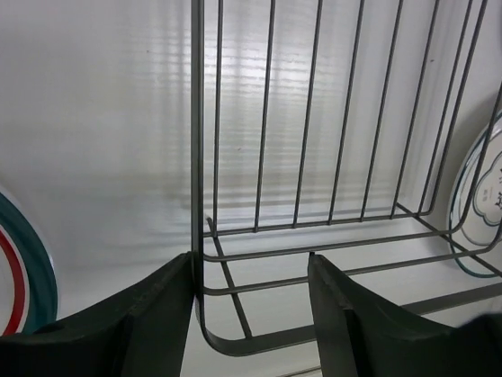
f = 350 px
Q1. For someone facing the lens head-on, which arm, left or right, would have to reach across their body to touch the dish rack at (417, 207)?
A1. right

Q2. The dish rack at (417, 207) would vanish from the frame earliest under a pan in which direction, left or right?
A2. left

